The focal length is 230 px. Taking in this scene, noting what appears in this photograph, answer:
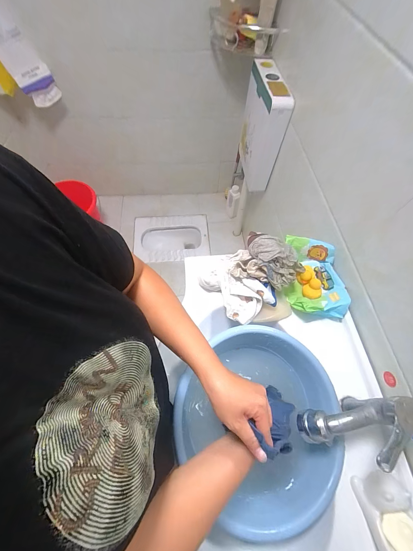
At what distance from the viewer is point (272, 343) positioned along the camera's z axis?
0.537 metres

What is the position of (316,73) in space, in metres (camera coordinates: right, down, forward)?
(0.393, -0.720, 0.810)

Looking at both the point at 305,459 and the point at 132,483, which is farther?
the point at 305,459

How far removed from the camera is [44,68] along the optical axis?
112.7 centimetres

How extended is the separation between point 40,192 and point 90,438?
0.200 metres

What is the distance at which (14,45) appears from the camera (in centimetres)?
104.9

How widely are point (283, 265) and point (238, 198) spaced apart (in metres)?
1.268

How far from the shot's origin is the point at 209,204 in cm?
203.6

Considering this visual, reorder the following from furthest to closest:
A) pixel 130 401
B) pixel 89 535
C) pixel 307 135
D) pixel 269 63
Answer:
pixel 269 63 > pixel 307 135 > pixel 130 401 > pixel 89 535

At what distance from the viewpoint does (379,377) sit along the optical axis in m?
0.499

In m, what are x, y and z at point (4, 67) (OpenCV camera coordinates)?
(-0.959, -0.985, 1.079)

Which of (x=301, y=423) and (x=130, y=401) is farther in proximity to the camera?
(x=301, y=423)

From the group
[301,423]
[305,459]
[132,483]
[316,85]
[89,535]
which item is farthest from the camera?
[316,85]

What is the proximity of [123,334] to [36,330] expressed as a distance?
0.082 meters

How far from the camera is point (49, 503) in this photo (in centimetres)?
14.6

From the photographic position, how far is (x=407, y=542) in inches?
14.63

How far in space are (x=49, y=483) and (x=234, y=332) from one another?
15.43 inches

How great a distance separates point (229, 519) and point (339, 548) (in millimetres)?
266

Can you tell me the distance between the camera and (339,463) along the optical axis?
1.459 ft

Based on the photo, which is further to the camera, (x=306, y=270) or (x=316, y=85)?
(x=316, y=85)

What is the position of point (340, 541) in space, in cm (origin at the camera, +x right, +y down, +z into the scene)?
(27.1, 53.9, 46.1)

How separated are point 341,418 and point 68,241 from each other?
489 mm

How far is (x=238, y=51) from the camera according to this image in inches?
44.54
